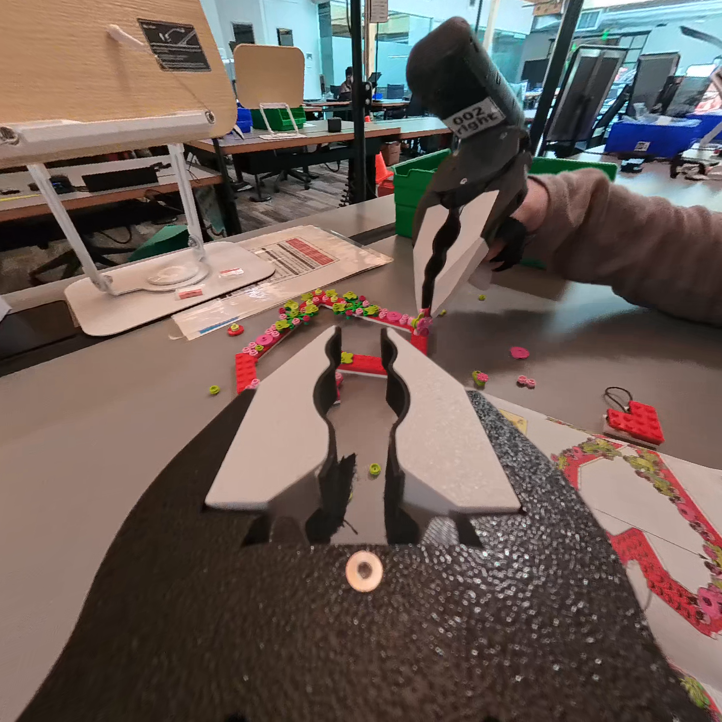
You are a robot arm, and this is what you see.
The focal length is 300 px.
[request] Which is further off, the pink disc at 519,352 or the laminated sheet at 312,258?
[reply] Looks like the laminated sheet.
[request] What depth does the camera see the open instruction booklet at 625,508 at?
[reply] Roughly 178 mm from the viewpoint.
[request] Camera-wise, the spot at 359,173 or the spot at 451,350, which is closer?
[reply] I'd say the spot at 451,350.
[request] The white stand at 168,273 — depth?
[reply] 393 mm from the camera.
